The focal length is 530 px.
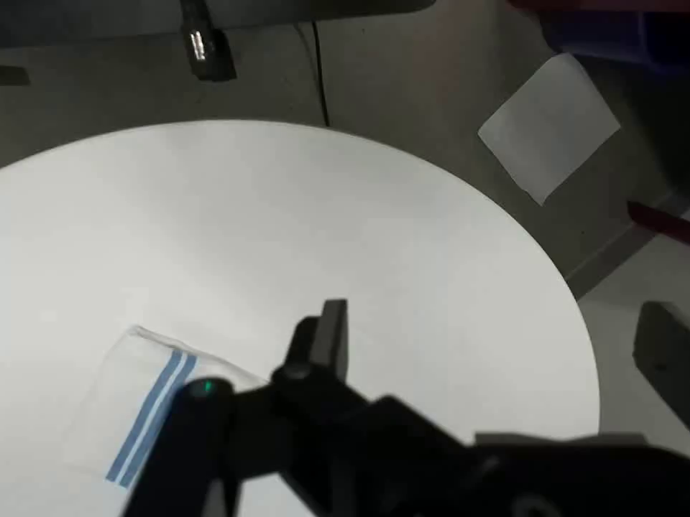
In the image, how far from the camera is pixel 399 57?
4.165ft

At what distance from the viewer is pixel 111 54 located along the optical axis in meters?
1.174

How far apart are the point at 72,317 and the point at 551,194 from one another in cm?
128.7

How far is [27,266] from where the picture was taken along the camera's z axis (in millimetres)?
493

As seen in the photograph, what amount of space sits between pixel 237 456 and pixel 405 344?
0.489 m

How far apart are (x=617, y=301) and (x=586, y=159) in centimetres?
41.1

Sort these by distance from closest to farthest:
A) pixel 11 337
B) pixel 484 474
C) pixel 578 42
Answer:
pixel 484 474, pixel 11 337, pixel 578 42

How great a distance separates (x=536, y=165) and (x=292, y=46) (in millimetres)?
718

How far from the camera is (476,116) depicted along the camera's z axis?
4.432ft

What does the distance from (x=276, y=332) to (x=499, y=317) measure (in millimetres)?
250

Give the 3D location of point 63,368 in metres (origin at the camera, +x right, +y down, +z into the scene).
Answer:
(-0.266, 0.105, 0.530)

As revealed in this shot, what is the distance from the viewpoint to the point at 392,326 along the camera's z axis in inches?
22.53

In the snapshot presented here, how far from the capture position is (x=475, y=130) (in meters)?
1.363

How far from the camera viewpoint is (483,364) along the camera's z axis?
60.8 cm

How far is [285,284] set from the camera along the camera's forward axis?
536 mm

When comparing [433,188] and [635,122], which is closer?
[433,188]

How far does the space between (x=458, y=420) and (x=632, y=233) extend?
1180mm

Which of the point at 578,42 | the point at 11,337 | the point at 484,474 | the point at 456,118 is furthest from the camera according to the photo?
the point at 456,118

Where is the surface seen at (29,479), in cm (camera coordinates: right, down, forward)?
(-31.7, 22.4, 56.6)

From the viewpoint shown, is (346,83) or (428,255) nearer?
(428,255)

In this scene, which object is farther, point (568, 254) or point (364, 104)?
point (568, 254)

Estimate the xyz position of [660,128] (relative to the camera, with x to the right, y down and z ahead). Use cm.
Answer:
(91.0, -37.7, 144.6)

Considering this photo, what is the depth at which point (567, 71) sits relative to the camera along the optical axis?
1341mm
